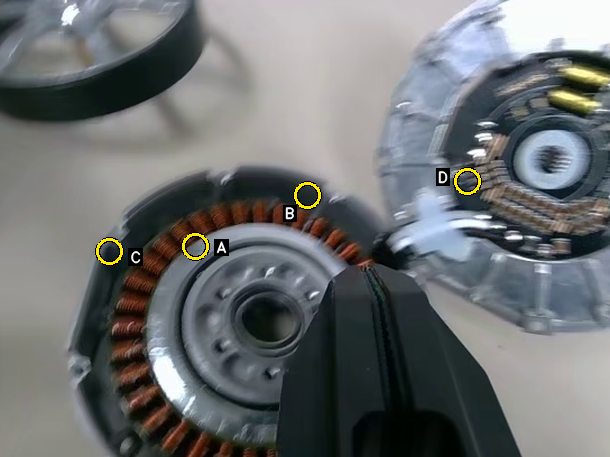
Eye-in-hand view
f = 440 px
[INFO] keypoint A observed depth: 4.9 inches
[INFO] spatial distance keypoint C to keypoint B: 2.3 inches
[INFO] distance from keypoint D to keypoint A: 3.1 inches
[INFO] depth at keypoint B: 5.5 inches
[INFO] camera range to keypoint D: 5.0 inches
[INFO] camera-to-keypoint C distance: 4.5 inches
